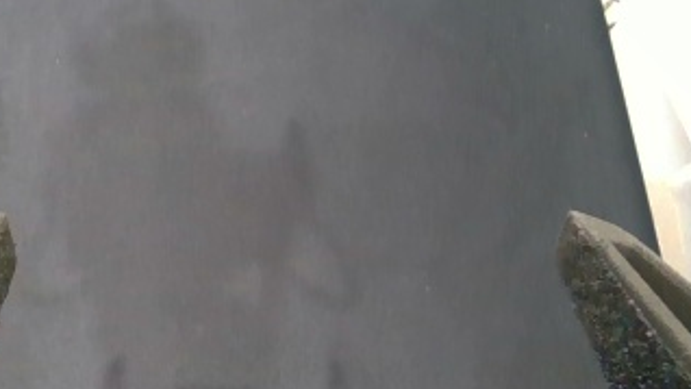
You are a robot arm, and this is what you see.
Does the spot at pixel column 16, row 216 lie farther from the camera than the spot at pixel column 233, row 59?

no

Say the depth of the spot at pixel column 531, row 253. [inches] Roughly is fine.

15 inches

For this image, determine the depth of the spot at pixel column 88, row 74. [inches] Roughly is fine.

14 inches

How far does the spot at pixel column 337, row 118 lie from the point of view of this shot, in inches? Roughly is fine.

15 inches

